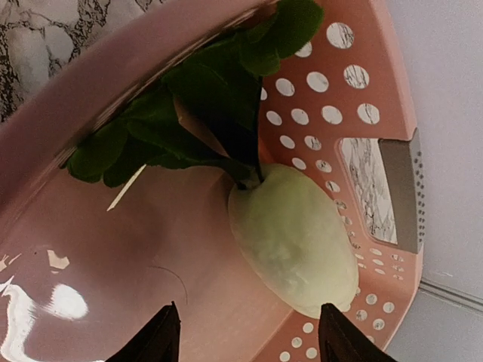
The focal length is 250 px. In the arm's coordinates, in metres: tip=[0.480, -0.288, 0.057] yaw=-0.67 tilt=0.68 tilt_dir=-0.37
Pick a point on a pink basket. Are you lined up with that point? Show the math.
Pink basket: at (87, 271)
Where the gripper would land if it went straight down: (196, 271)
Offset right in the image ~ -0.054 m
Offset up in the image ~ 0.016 m
Image right, in the arm's axes = (cos(yaw), sin(yaw)) = (cos(-0.67), sin(-0.67)) = (0.784, -0.621)
Image up, in the arm's axes = (-sin(yaw), cos(yaw)) = (0.621, 0.784)
Move = offset right * image right + offset up * image up = -0.054 * (0.784, -0.621) + 0.016 * (0.621, 0.784) = (-0.032, 0.046) m
Goal = tip + move = (0.480, -0.288) + (-0.032, 0.046) = (0.448, -0.242) m
Distance to move = sqrt((-0.032)**2 + 0.046**2) = 0.056 m
Lined up (within 0.02 m)? 0.056 >= 0.02, so no
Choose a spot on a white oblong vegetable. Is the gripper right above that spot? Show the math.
White oblong vegetable: at (287, 225)
Where the gripper would land if it went straight down: (196, 271)
Offset right in the image ~ 0.031 m
Offset up in the image ~ 0.028 m
Image right, in the arm's axes = (cos(yaw), sin(yaw)) = (cos(-0.67), sin(-0.67)) = (0.784, -0.621)
Image up, in the arm's axes = (-sin(yaw), cos(yaw)) = (0.621, 0.784)
Move = offset right * image right + offset up * image up = 0.031 * (0.784, -0.621) + 0.028 * (0.621, 0.784) = (0.042, 0.003) m
Goal = tip + move = (0.480, -0.288) + (0.042, 0.003) = (0.522, -0.285) m
Distance to move = sqrt(0.042**2 + 0.003**2) = 0.042 m
Lined up (within 0.02 m)? 0.042 >= 0.02, so no
